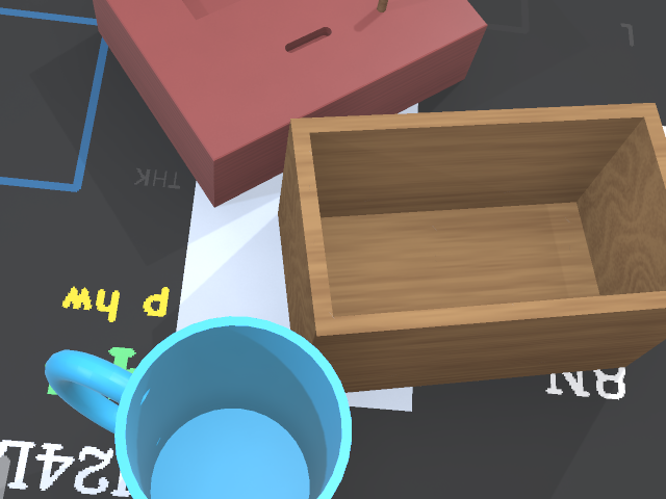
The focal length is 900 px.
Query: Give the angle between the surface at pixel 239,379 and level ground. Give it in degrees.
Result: 90
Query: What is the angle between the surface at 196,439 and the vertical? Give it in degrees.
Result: 90
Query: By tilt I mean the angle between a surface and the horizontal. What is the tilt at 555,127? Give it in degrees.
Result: 90
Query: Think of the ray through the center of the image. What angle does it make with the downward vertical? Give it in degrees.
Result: 25
